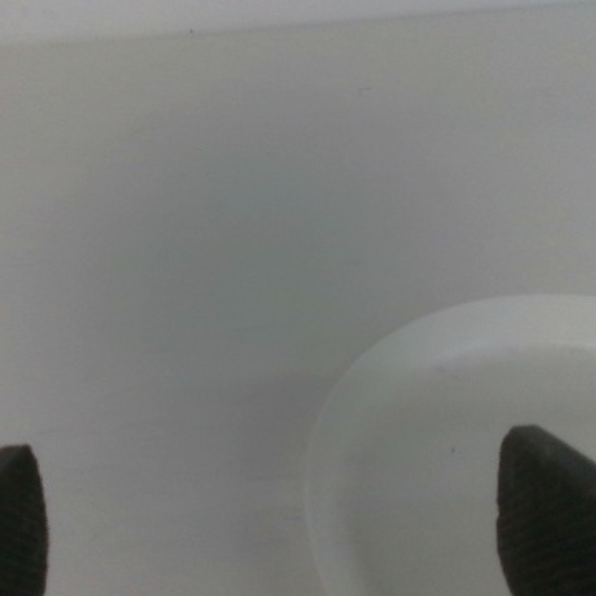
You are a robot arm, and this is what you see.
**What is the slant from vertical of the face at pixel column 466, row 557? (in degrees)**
89 deg

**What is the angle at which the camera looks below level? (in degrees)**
40 deg

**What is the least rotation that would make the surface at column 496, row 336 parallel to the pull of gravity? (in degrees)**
45 deg

